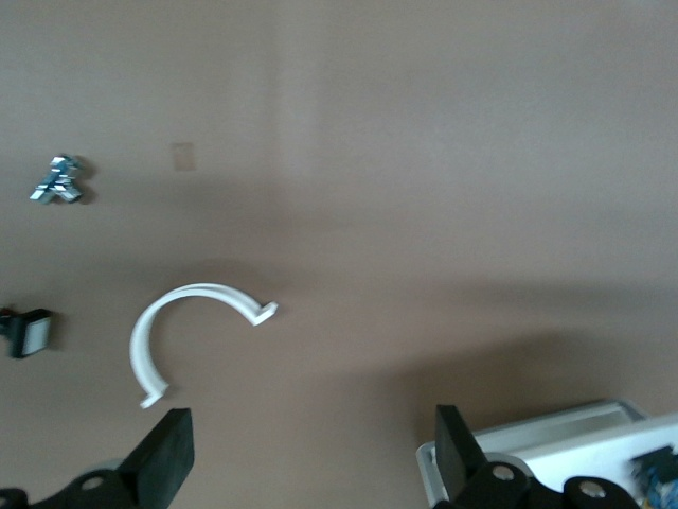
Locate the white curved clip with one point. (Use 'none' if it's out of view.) (142,338)
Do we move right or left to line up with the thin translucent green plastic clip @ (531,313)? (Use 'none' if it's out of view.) none
